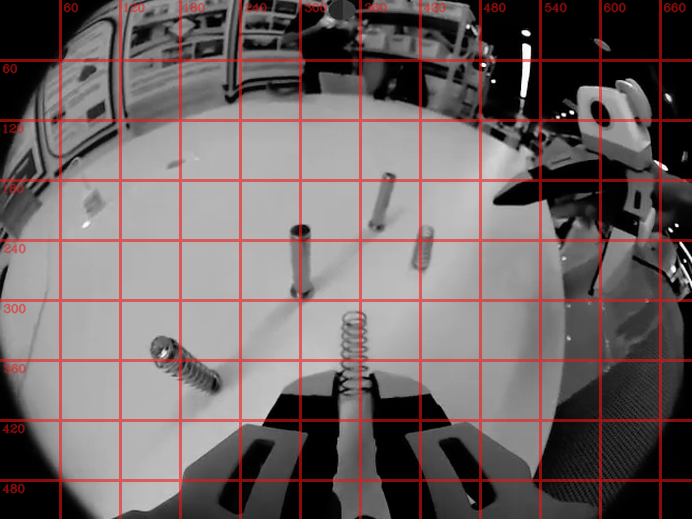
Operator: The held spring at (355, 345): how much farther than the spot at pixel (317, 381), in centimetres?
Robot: The depth of the held spring at (355, 345) exceeds that of the spot at pixel (317, 381) by 4.9 cm.
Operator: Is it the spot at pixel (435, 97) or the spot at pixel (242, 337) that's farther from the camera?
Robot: Checking the spot at pixel (435, 97) against the spot at pixel (242, 337), the farther from the camera turns out to be the spot at pixel (435, 97).
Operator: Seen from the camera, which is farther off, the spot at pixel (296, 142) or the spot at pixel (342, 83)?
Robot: Measured from the camera, the farther of the spot at pixel (296, 142) and the spot at pixel (342, 83) is the spot at pixel (342, 83).
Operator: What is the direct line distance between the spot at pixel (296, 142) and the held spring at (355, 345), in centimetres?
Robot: Measured point to point, the spot at pixel (296, 142) and the held spring at (355, 345) are 37.6 cm apart.
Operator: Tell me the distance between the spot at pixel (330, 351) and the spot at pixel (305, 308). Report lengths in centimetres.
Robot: The real-world distance between the spot at pixel (330, 351) and the spot at pixel (305, 308) is approximately 3.6 cm.
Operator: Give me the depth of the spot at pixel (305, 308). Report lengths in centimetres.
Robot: Relative to the camera, the spot at pixel (305, 308) sits at a depth of 15.5 cm.
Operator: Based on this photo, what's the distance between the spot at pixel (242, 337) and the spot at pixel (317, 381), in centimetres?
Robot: Measured in 3D, the distance from the spot at pixel (242, 337) to the spot at pixel (317, 381) is 6.9 cm.
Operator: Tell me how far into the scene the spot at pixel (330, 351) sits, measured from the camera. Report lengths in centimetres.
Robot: The camera sees the spot at pixel (330, 351) at a depth of 13.7 cm.
